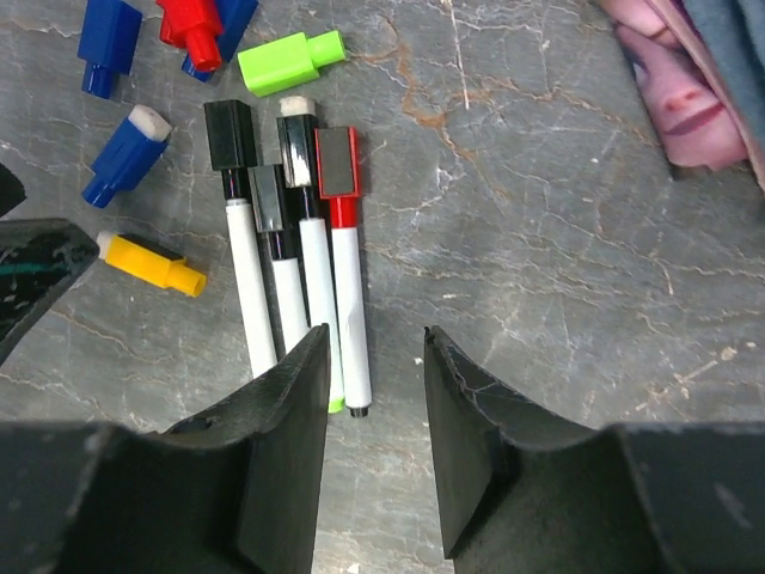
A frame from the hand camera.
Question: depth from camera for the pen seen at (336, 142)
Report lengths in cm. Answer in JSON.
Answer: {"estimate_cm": 15.4}

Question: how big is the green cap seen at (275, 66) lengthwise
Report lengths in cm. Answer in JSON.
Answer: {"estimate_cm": 3.5}

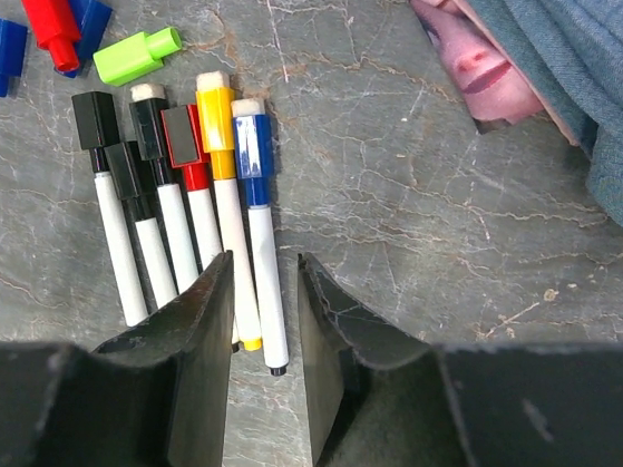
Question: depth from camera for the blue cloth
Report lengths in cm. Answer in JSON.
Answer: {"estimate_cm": 11.2}

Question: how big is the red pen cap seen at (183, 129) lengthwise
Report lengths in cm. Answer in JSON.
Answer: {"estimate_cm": 3.3}

